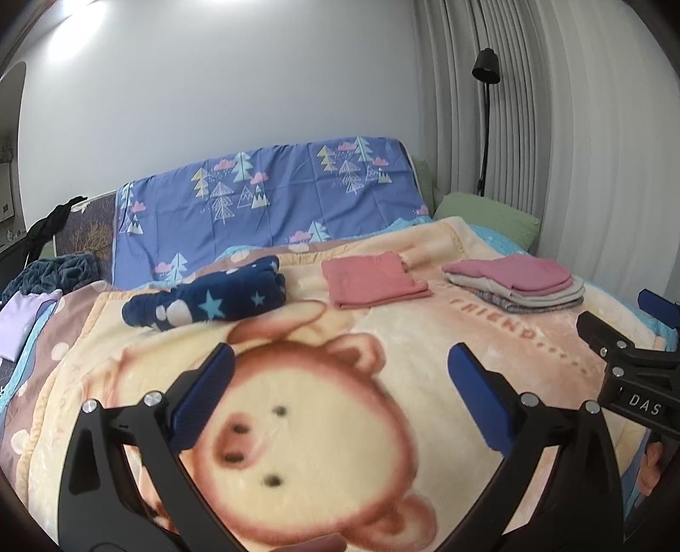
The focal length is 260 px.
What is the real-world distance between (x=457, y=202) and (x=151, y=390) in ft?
4.402

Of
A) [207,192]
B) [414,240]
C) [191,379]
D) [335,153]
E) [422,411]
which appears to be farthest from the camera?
[335,153]

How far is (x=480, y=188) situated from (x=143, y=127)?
1770 mm

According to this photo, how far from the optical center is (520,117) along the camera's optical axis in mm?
787

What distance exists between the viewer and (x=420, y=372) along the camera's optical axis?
313mm

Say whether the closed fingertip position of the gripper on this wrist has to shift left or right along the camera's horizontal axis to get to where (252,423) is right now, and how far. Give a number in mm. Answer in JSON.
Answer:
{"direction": "left", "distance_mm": 105}

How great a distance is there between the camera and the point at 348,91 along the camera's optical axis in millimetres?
1226

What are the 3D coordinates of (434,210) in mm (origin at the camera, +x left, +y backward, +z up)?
(-540, -1392, 336)

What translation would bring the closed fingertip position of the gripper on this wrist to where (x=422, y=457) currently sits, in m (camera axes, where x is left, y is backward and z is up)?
(-0.085, -0.075, -0.158)

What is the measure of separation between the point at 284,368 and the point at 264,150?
1.031 meters

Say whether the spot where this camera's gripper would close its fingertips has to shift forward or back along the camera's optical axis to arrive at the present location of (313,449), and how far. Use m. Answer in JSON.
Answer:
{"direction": "forward", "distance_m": 0.099}

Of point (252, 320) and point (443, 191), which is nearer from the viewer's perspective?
point (252, 320)

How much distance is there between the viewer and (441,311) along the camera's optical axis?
0.425m

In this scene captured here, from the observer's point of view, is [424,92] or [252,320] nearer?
[252,320]

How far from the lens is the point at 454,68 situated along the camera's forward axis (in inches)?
39.69

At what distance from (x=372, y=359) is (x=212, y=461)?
0.250 m

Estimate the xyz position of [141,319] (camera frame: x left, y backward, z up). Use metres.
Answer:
(0.418, -0.425, -0.106)

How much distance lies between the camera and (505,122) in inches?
34.79

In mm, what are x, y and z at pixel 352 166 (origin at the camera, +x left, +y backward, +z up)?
(-62, -1190, 497)

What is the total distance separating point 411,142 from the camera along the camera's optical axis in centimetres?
148.2

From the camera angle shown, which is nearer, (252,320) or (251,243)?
(252,320)

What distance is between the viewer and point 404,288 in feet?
1.632

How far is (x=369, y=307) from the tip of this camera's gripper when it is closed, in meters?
0.343

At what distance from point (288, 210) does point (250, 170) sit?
25.7cm

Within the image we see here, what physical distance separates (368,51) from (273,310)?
5.160 ft

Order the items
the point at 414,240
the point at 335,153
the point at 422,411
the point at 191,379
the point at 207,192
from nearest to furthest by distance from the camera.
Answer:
the point at 191,379 → the point at 422,411 → the point at 414,240 → the point at 207,192 → the point at 335,153

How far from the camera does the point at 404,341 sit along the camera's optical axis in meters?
0.370
